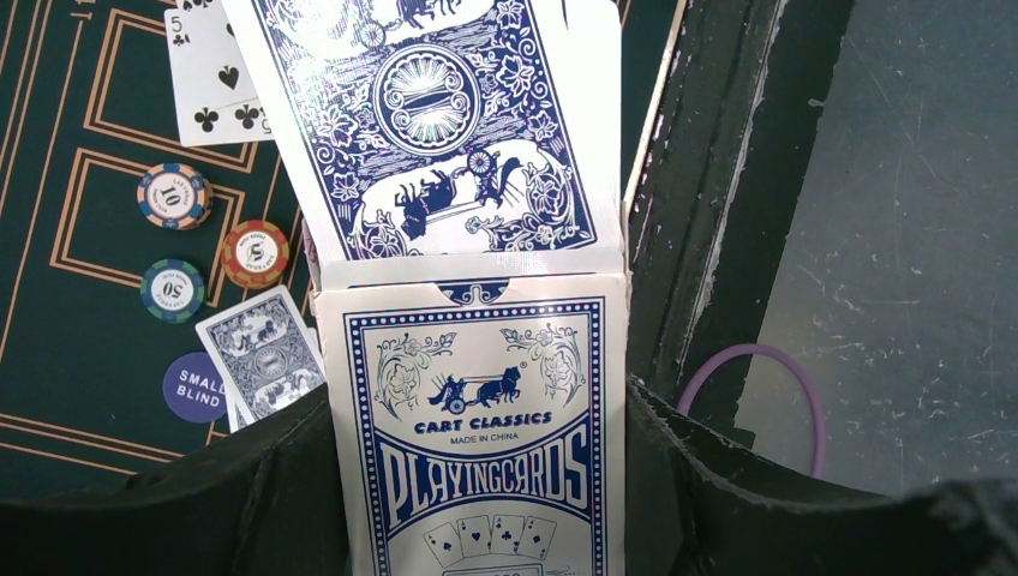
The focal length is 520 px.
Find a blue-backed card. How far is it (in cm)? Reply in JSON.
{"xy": [420, 120], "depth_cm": 10.4}
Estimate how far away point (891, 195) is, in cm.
36.5
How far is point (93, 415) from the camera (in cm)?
33.7
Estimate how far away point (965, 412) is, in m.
0.38
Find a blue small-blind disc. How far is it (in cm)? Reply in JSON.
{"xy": [192, 387], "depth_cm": 33.7}
